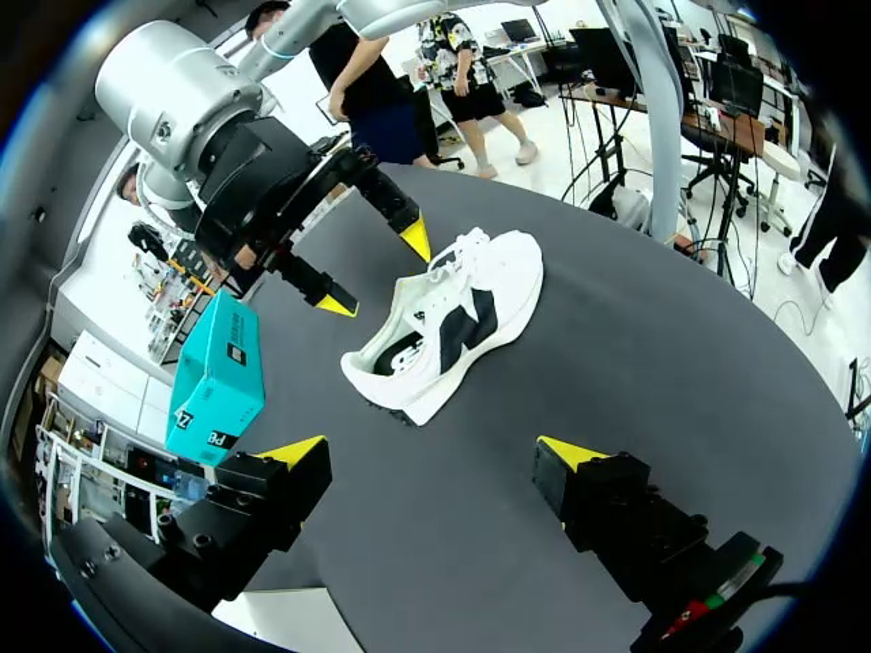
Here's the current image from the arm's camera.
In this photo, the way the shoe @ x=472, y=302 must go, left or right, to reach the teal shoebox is left.
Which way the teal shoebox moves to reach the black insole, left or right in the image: right.
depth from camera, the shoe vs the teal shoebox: closer
